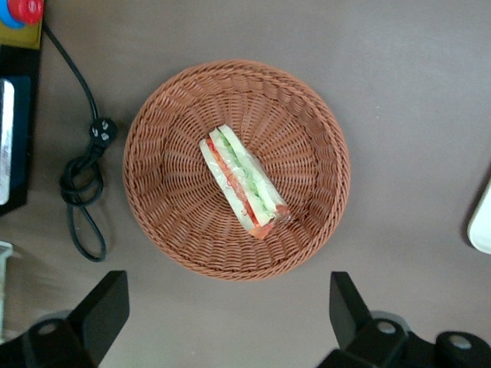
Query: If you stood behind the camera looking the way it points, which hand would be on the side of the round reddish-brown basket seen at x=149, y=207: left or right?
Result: Left.
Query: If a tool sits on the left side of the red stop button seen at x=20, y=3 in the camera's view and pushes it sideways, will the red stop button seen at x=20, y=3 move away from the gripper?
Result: No.
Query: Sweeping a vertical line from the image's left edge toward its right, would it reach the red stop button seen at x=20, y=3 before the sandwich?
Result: Yes.
